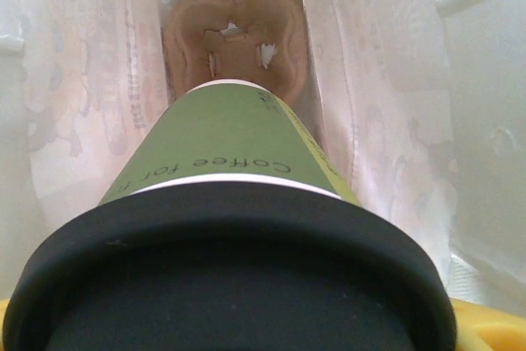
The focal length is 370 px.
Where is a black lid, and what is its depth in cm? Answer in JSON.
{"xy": [212, 274], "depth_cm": 5.3}
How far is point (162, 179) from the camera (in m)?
0.066
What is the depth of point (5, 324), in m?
0.063
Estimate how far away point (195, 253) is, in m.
0.055
